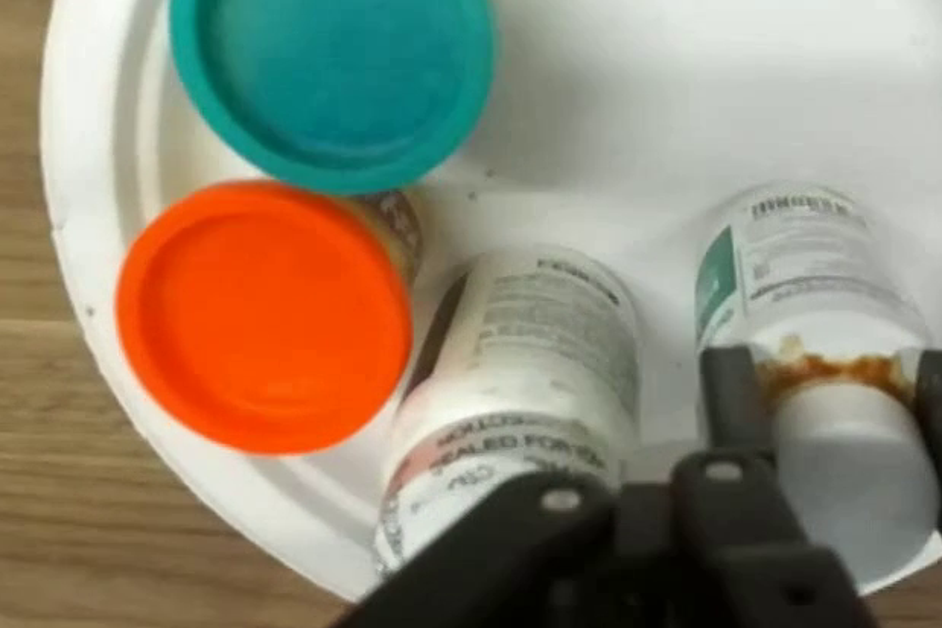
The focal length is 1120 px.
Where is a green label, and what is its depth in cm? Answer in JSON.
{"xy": [799, 250], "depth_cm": 20.4}
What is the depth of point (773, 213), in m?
0.22
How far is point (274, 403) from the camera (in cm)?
20.3
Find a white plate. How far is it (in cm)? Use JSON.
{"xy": [723, 20], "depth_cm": 22.4}
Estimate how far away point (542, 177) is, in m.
0.24
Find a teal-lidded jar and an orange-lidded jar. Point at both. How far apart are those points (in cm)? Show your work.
Teal-lidded jar: at (332, 31), depth ≈ 17.7 cm
Orange-lidded jar: at (267, 320), depth ≈ 19.6 cm
Offset across the image ≈ 5.0 cm
Depth offset = 19.6 − 17.7 = 1.9 cm
Straight-line distance = √(offset across the image² + depth offset²) = √(5.0² + 1.9²) = 5.3 cm
